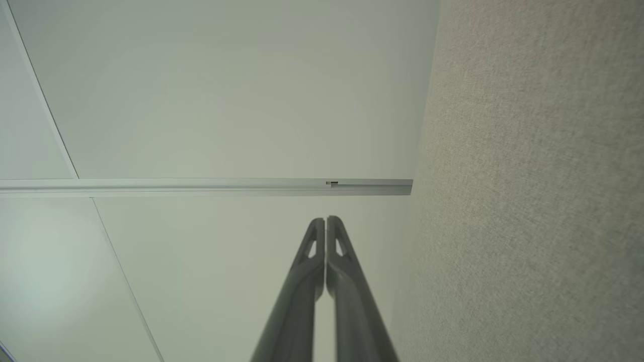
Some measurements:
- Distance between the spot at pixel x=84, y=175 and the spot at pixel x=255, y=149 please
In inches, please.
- Best guess: 21.0 inches.
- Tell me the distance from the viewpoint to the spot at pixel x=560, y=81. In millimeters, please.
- 139 millimeters, roughly.
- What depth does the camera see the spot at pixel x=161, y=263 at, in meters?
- About 0.863 meters from the camera.
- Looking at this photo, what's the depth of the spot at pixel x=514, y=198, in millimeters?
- That's 173 millimeters.
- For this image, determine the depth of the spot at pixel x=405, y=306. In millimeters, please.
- The spot at pixel x=405, y=306 sits about 397 millimeters away.
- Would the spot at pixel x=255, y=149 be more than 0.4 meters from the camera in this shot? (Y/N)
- Y.
